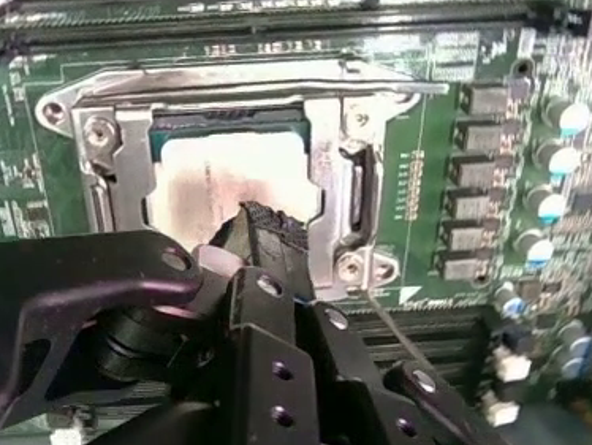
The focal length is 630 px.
Is the spot at pixel [40, 384] less than 5 cm away from where the picture was taken? Yes or no?
Answer: No
Would the spot at pixel [420, 263] be farther from the viewpoint than the spot at pixel [138, 282]? Yes or no?
Answer: Yes
How far into the scene is the spot at pixel [285, 149], counting from the camera? (Unit: cm)
Answer: 17.2
So which is further, the spot at pixel [475, 334] or the spot at pixel [228, 91]?
Answer: spot at pixel [475, 334]
Please report the distance between the lens and the spot at pixel [356, 232]. (Unit: cm)
Answer: 19.3
